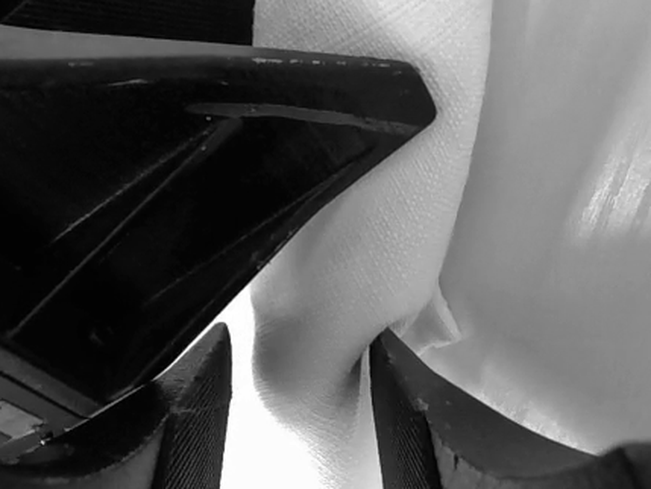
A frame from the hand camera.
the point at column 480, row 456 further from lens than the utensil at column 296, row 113 No
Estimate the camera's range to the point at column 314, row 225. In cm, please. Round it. Approximately 13cm
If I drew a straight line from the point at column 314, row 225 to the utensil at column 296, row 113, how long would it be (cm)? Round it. Approximately 3cm
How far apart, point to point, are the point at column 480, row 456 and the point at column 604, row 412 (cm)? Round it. Approximately 6cm
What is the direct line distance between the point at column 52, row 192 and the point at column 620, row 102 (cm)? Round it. Approximately 10cm
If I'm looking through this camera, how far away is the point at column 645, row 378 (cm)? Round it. Approximately 11cm
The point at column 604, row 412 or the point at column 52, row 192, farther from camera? The point at column 604, row 412
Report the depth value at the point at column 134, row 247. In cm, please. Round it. Approximately 10cm
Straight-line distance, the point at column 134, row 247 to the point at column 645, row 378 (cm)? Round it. Approximately 10cm
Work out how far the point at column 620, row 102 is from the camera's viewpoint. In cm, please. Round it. Approximately 10cm
